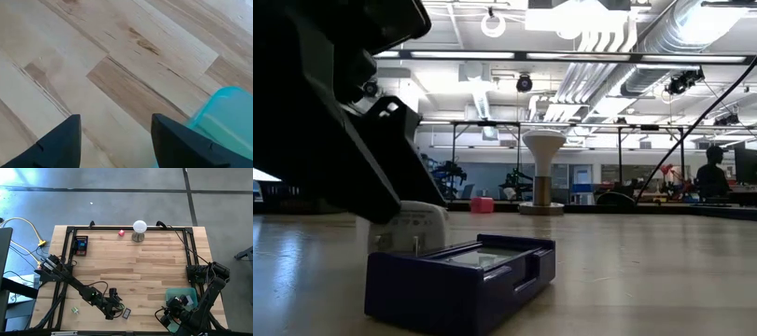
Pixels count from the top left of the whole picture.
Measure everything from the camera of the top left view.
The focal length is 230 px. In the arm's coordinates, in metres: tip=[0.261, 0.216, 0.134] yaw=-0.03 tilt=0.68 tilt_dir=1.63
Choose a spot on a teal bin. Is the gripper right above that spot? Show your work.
Teal bin: at (249, 125)
Where the gripper would land: (118, 143)
Gap right in the image ≈ 0.144 m
Gap up in the image ≈ 0.019 m
Image right, in the arm's axes = (cos(yaw), sin(yaw)) = (cos(-0.03), sin(-0.03)) = (1.000, -0.030)
Image up, in the arm's axes = (-sin(yaw), cos(yaw)) = (0.030, 1.000)
Move = gap right * image right + gap up * image up = 0.144 * (1.000, -0.030) + 0.019 * (0.030, 1.000) = (0.145, 0.015) m
Goal = tip + move = (0.261, 0.216) + (0.145, 0.015) = (0.406, 0.231) m
Distance to move = sqrt(0.145^2 + 0.015^2) = 0.146 m
Lined up (within 0.02 m)? 0.146 >= 0.02, so no
